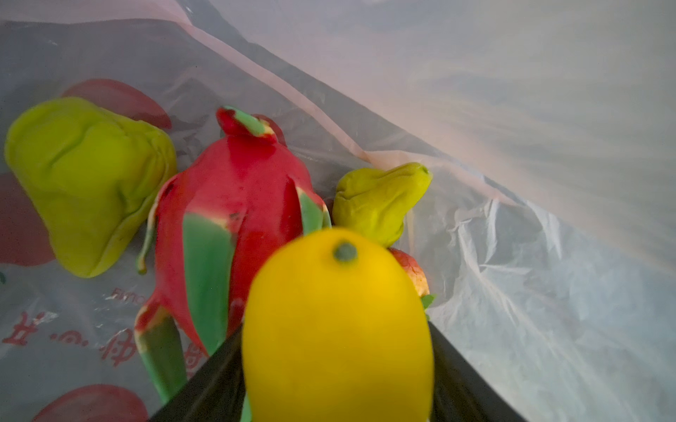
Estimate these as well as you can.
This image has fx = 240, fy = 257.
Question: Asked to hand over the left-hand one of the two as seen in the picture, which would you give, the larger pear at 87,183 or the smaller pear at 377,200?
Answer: The larger pear

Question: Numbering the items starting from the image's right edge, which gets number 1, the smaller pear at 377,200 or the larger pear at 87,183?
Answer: The smaller pear

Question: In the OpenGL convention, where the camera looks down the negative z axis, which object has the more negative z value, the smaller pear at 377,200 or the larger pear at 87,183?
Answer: The smaller pear

